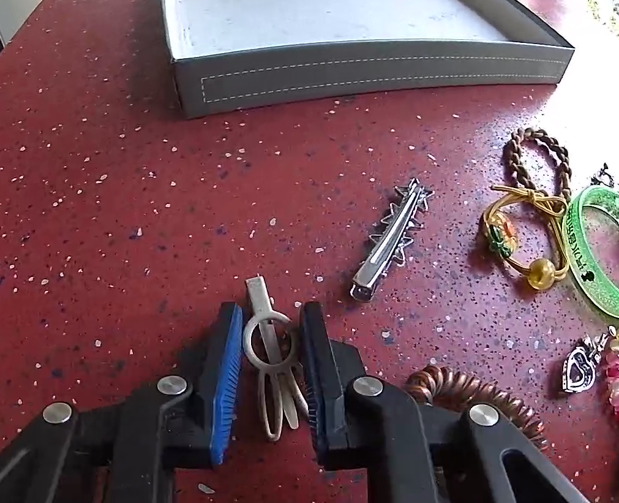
The surface at (417, 283) sits 14.5cm from the camera.
Weighing the surface at (48, 155) against the surface at (457, 341) for camera distance, the nearer is the surface at (457, 341).
Out of the surface at (103, 24) and the surface at (493, 306), closest to the camera is the surface at (493, 306).
Of the surface at (108, 118) and the surface at (466, 353), the one farther from the camera is the surface at (108, 118).
